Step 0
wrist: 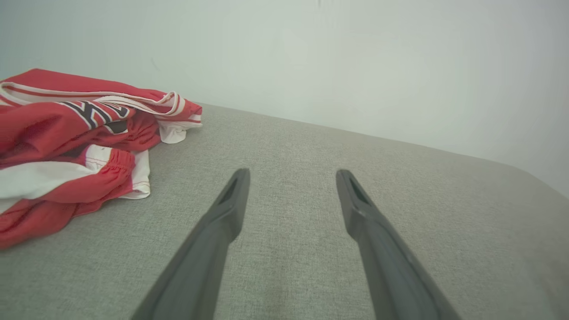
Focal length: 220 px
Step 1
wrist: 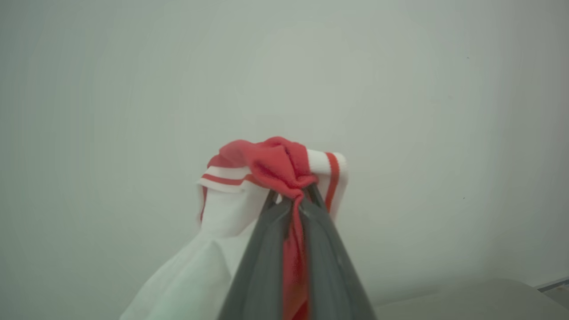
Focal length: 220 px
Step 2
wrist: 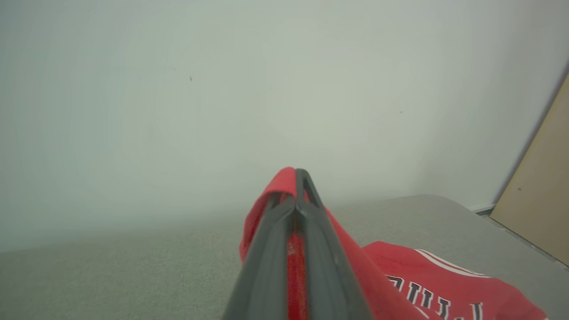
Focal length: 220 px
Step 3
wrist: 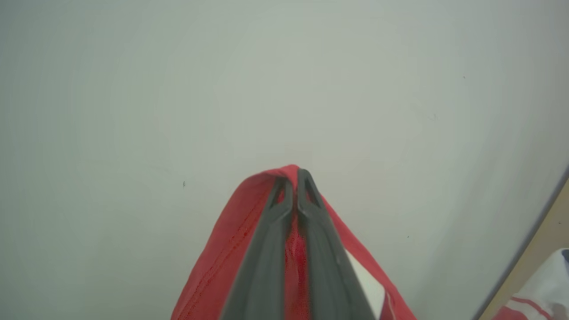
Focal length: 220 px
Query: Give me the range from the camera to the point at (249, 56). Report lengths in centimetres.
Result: 31.4
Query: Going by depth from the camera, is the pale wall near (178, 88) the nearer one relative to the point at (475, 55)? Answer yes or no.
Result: Yes.
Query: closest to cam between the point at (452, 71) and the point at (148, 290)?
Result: point at (148, 290)
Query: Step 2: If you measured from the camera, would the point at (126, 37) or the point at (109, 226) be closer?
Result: point at (126, 37)
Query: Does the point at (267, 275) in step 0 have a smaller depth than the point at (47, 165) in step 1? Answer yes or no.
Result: Yes.
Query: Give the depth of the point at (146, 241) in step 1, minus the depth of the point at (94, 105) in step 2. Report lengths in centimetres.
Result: 13.1
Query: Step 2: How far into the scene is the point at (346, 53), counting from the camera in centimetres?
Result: 51.6
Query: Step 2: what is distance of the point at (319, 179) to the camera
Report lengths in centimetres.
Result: 62.9
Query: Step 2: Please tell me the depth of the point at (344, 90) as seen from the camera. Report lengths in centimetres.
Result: 55.2
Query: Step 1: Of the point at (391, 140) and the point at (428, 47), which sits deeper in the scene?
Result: point at (391, 140)
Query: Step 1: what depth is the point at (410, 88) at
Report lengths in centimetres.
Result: 50.5
